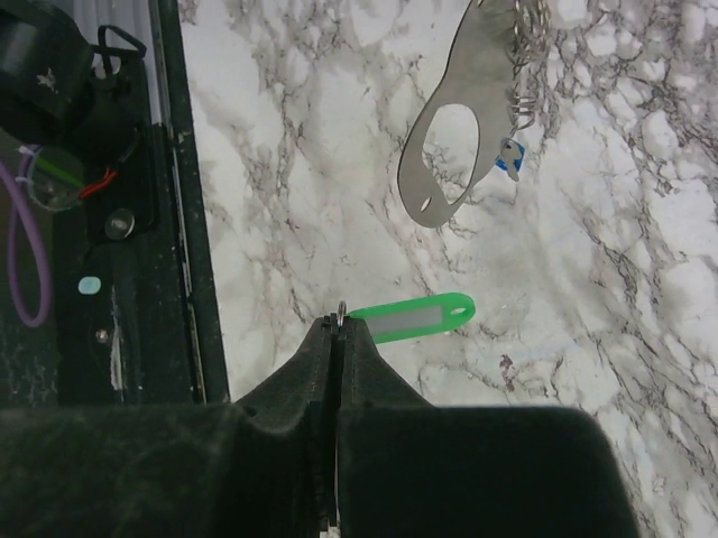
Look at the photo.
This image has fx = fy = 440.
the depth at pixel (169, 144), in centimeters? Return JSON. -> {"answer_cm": 42.3}
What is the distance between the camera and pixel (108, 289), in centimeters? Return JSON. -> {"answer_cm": 38.7}
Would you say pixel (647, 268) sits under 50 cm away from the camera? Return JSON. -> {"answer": true}
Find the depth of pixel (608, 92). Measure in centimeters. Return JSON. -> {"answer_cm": 33.9}
